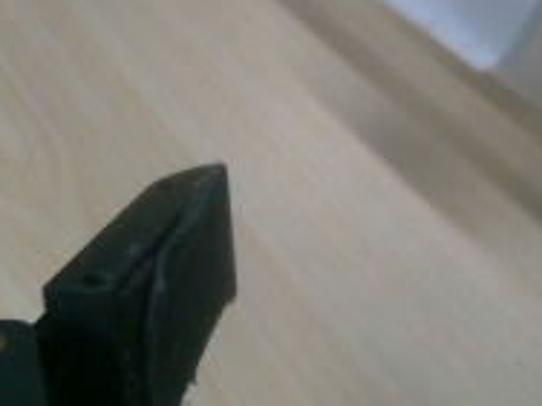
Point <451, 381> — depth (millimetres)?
175 millimetres

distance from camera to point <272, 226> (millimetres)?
211 millimetres

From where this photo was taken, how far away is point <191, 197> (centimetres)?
8.9 centimetres

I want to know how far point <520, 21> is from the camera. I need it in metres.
0.153 metres

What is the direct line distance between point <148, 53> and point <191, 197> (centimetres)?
18.7 centimetres

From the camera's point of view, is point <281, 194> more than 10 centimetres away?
Yes

